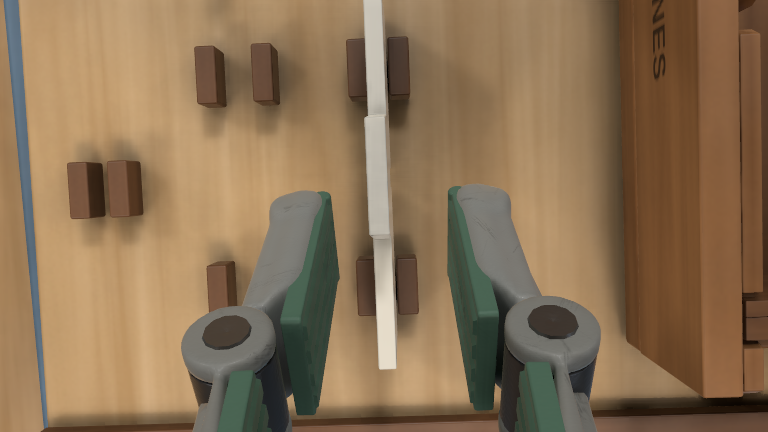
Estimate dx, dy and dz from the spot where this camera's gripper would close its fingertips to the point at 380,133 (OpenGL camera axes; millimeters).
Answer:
(-3, 35, -44)

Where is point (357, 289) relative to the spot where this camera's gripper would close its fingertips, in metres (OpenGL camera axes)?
(-0.012, -0.017, -0.107)

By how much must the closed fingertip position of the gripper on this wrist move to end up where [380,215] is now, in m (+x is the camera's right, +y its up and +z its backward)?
(-0.003, 0.012, -0.045)

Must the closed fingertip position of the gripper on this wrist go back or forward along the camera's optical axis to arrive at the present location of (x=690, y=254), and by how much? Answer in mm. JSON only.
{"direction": "forward", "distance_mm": 56}

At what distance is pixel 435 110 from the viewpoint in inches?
9.94

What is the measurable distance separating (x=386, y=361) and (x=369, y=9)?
114 mm

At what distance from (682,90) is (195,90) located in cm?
17.9

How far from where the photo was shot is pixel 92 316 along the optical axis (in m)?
0.26

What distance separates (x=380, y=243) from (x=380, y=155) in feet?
0.12

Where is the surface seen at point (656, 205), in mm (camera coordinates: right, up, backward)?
(93, 4, -216)

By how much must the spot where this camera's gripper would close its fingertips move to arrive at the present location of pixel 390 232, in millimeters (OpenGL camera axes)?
(0, 7, -54)

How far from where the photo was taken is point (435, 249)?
0.838 ft

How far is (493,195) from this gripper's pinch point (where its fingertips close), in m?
0.03

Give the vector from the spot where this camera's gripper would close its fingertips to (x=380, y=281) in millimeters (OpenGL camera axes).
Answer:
(-3, -10, -70)

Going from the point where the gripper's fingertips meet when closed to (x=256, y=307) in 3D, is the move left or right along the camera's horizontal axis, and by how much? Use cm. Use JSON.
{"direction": "left", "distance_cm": 2.4}

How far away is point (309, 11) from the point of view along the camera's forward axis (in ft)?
0.83

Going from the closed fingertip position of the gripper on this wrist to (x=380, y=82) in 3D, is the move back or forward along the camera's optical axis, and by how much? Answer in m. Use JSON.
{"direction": "forward", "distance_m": 0.067}

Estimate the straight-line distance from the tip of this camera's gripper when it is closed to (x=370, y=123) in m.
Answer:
0.06

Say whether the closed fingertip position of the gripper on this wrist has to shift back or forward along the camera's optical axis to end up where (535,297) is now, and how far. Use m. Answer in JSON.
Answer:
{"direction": "back", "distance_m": 0.030}

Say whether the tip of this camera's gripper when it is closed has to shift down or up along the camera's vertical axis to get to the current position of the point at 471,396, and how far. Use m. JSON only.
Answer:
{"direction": "down", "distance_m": 0.021}
